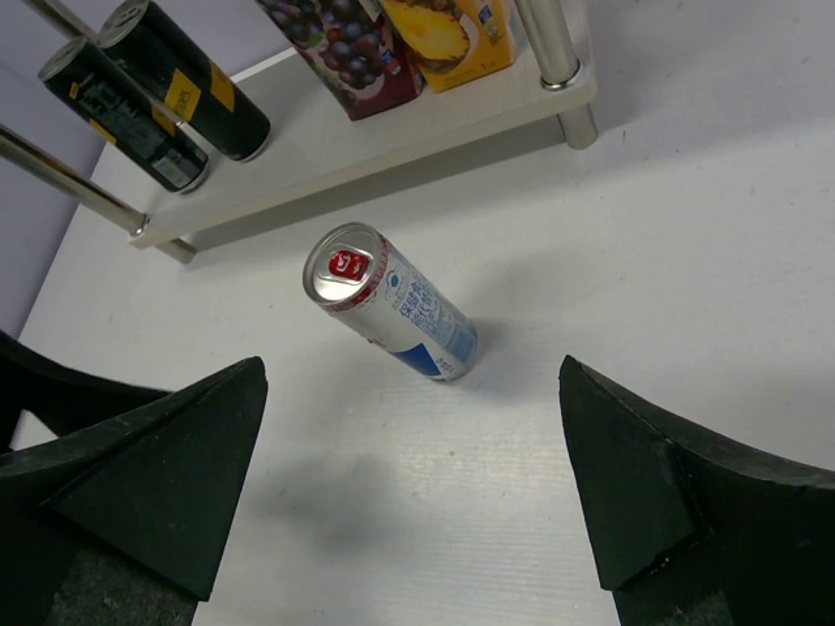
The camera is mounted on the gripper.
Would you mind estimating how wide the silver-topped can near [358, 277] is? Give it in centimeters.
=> 4.9
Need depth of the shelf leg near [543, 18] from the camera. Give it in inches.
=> 12.2
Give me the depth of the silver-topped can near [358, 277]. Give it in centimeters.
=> 26.7
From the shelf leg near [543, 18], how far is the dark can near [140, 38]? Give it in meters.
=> 0.302
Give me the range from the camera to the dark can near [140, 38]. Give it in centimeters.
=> 38.7
